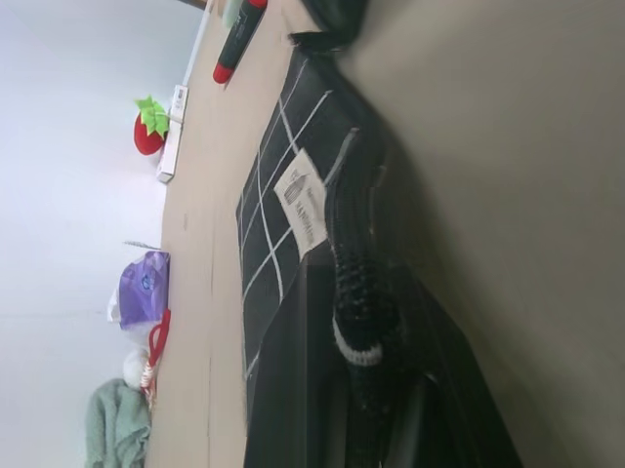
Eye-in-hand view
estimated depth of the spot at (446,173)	4.3 in
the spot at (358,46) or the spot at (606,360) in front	the spot at (606,360)
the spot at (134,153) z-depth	32.7 in
